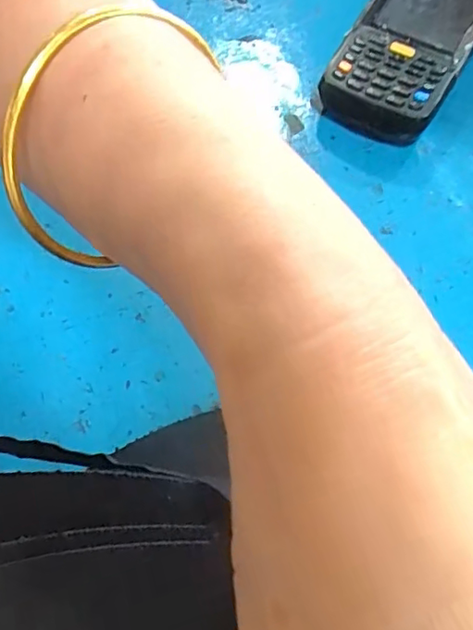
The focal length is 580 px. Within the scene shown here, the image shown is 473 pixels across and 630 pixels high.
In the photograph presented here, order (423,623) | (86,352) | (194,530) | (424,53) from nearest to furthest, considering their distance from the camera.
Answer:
(423,623) → (194,530) → (86,352) → (424,53)

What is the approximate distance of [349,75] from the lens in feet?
1.056

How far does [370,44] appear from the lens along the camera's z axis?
1.082 ft

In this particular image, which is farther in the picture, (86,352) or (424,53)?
(424,53)

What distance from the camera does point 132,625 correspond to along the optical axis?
0.449 ft

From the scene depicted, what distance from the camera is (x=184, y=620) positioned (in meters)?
0.136

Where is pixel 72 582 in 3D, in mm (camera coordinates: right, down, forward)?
(-40, 65, 139)

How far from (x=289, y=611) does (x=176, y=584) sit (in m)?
0.063

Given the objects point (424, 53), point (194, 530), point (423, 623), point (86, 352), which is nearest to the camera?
point (423, 623)

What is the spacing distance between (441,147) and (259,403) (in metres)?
0.293

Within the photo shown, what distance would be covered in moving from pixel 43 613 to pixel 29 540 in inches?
0.68

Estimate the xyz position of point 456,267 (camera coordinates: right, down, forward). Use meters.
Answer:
(0.114, -0.024, 0.298)

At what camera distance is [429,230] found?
30.7 centimetres

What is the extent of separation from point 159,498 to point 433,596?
8.9 centimetres

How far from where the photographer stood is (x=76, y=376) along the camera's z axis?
27.4 centimetres

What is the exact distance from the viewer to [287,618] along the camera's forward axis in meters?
0.084

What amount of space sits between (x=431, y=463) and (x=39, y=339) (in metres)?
0.236

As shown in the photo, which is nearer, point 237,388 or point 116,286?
point 237,388

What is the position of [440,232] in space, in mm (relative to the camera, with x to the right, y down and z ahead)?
(109, -44, 307)

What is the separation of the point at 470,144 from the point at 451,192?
0.126 feet

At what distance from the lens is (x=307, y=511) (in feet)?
0.265

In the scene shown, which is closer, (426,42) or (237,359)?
(237,359)

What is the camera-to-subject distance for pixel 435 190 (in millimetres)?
320
